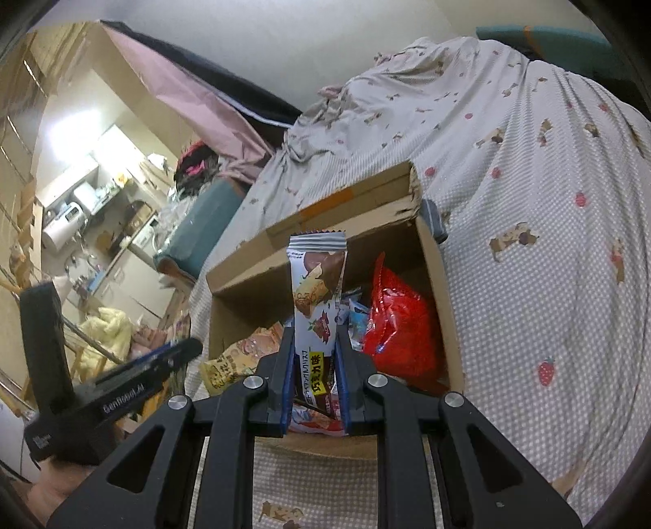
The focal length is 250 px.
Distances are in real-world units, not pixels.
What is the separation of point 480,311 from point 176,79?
4.739 ft

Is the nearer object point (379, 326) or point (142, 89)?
point (379, 326)

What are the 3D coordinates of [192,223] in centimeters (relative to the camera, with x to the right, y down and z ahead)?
(-34.1, -13.1, 62.7)

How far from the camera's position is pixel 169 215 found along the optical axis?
87.8 centimetres

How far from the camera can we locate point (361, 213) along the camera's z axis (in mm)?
378

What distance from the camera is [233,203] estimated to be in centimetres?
82.5

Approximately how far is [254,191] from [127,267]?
223.4cm

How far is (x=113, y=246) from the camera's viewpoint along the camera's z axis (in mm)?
2259

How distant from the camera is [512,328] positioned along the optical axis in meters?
0.197

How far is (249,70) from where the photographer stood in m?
1.106

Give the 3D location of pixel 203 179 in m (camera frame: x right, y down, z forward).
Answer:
(-0.455, -0.368, 0.895)

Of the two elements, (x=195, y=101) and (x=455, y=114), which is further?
(x=195, y=101)

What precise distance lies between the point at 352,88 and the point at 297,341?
3.760 feet

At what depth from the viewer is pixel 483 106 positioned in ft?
1.324

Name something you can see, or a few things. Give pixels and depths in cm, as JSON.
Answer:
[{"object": "slim chocolate wafer bar wrapper", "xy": [320, 301], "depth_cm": 10.0}, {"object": "tan packet", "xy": [227, 362], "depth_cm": 23.7}]

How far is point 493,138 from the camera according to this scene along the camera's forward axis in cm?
34.2

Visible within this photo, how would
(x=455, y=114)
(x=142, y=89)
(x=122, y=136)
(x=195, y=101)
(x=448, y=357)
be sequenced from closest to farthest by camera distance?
(x=448, y=357)
(x=455, y=114)
(x=195, y=101)
(x=142, y=89)
(x=122, y=136)

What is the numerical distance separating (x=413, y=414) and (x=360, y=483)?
0.222 m
